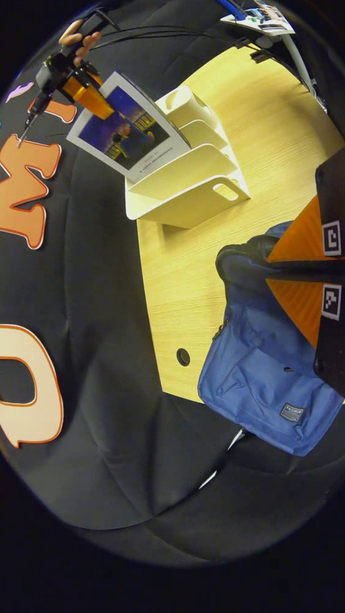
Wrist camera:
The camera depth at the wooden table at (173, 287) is 595mm.
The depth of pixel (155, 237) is 632mm.
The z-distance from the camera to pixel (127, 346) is 586mm.
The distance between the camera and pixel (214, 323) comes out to 500mm.
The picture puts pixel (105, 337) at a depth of 521mm.
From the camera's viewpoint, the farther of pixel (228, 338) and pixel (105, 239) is pixel (105, 239).
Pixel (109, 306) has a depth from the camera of 545mm.
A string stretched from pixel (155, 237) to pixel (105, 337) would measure 370mm.
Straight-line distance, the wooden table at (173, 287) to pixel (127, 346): 244mm.
